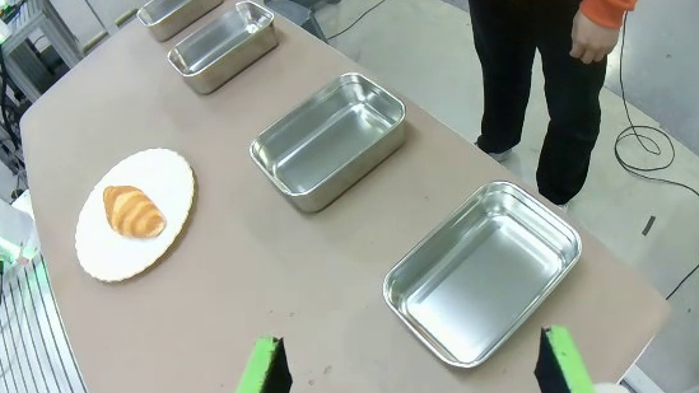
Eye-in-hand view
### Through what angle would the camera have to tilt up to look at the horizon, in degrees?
Roughly 54°

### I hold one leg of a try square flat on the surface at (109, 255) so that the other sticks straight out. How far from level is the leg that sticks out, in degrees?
Roughly 83°

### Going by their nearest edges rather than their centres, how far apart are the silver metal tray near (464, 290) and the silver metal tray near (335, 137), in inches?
Roughly 5.0 inches

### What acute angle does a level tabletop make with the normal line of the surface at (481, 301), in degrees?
Roughly 89°

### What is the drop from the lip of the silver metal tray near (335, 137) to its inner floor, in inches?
Roughly 1.9 inches

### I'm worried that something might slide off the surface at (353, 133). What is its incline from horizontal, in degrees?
Roughly 3°

